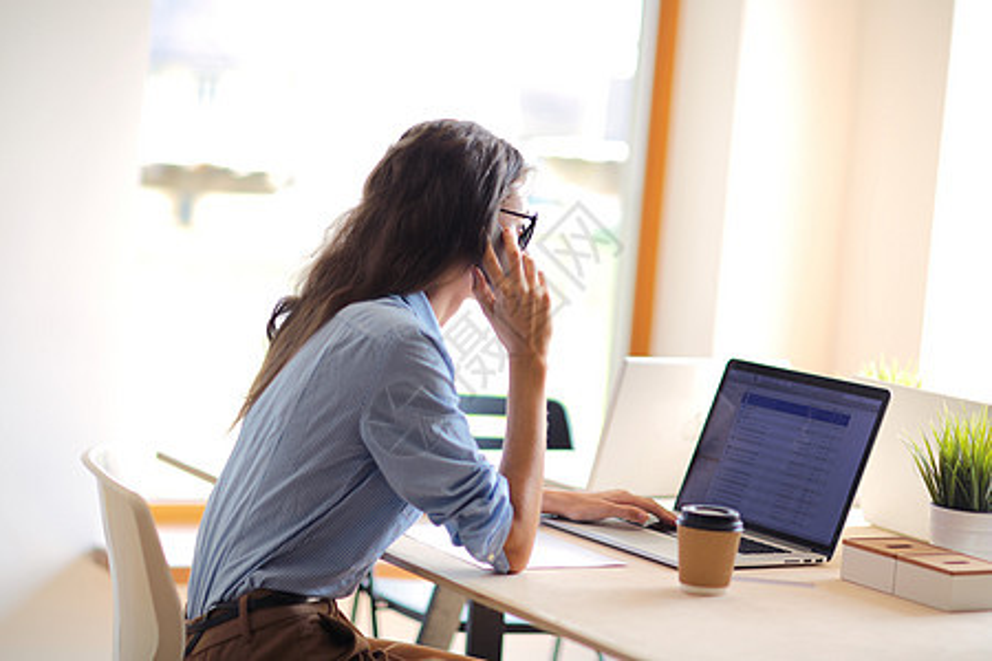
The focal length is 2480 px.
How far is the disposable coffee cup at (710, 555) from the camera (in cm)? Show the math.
Opposite edges: (710, 505), (710, 594)
Actual span ≈ 11.3 cm
Span in the image = 594 - 505 = 89 px
Distance from the camera = focal length · actual span / span in the image = 2480 · 11.3 / 89 = 314.9 cm
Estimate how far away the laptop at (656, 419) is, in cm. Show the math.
Opposite edges: (677, 357), (636, 494)
Actual span ≈ 22.1 cm
Span in the image = √((677 - 636)² + (494 - 357)²) = 143 px
Distance from the camera = focal length · actual span / span in the image = 2480 · 22.1 / 143 = 383.3 cm
